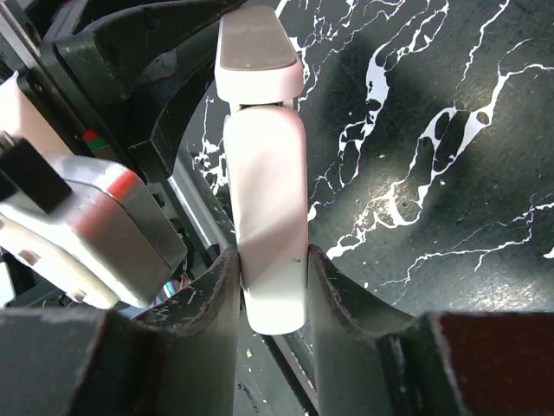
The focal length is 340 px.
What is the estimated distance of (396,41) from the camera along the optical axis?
0.193 m

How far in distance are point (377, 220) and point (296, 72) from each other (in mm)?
134

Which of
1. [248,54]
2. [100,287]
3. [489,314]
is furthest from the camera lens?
[248,54]

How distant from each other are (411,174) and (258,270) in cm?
11.6

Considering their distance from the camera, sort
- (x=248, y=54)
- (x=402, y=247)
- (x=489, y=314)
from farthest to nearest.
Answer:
(x=402, y=247), (x=248, y=54), (x=489, y=314)

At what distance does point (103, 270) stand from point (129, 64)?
3.13 inches

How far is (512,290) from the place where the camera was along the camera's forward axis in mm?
170

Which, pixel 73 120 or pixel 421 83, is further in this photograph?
pixel 421 83

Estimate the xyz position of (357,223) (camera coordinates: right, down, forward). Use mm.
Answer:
(51, 8, 227)

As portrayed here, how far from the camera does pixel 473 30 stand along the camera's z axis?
167mm

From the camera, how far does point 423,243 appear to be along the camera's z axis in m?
0.198

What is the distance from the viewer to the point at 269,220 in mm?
123

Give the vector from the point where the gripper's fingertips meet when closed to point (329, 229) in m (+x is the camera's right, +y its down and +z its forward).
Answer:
(0.037, -0.007, 0.093)

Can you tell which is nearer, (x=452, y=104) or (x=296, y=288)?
(x=296, y=288)

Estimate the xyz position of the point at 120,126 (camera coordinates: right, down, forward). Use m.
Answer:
(-0.064, -0.034, 0.135)

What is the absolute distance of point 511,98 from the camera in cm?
16.0

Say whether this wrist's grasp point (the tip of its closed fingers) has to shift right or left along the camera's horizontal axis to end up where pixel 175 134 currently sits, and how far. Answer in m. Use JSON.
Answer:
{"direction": "left", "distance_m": 0.046}

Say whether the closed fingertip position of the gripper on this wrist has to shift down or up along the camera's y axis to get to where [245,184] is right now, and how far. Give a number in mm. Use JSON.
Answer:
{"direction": "up", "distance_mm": 29}

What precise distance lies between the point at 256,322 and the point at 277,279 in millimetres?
23

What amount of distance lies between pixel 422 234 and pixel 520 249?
48mm

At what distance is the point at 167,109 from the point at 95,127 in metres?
0.034

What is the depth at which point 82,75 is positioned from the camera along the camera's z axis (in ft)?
0.368

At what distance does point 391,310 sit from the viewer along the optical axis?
0.077 meters

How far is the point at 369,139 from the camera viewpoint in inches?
8.39

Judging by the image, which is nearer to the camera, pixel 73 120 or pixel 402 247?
pixel 73 120

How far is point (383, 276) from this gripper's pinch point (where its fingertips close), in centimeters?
10.0

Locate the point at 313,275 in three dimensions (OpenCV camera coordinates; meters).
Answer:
(0.010, 0.020, 0.106)
